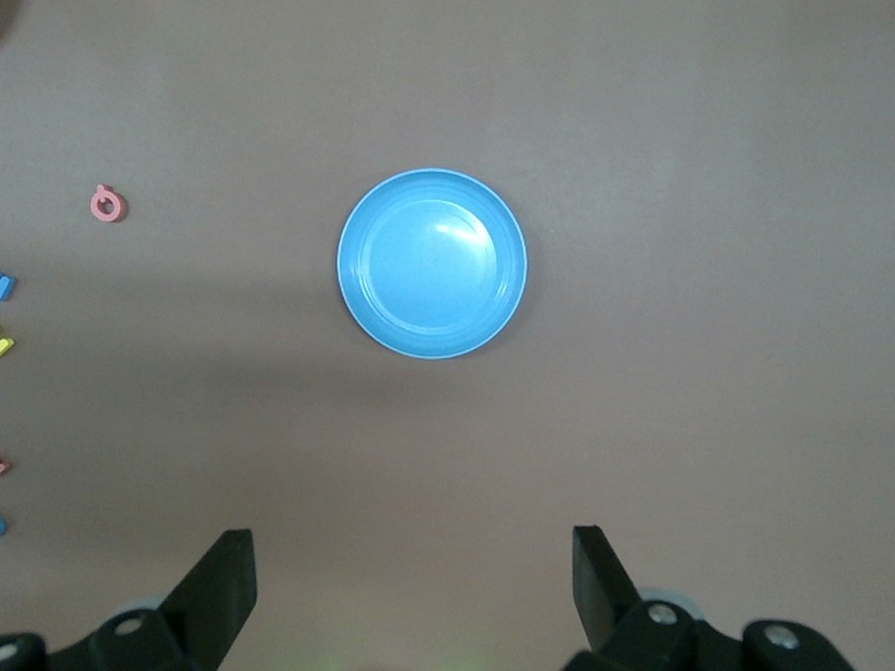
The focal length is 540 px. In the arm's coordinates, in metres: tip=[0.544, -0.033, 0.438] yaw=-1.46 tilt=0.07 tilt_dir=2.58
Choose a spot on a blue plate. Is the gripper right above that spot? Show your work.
Blue plate: at (434, 264)
Going straight down, the gripper lands at: (455, 323)
Gap right in the image ≈ -0.021 m
Gap up in the image ≈ 0.064 m
Image right, in the arm's axes = (cos(yaw), sin(yaw)) = (cos(-1.46), sin(-1.46)) = (0.111, -0.994)
Image up, in the arm's axes = (-sin(yaw), cos(yaw)) = (0.994, 0.111)
Move = gap right * image right + gap up * image up = -0.021 * (0.111, -0.994) + 0.064 * (0.994, 0.111) = (0.061, 0.028) m
New position = tip + move = (0.544, -0.033) + (0.061, 0.028) = (0.605, -0.005) m
Distance to move = sqrt(0.061^2 + 0.028^2) = 0.067 m
Lined up (within 0.02 m)? 0.067 >= 0.02, so no
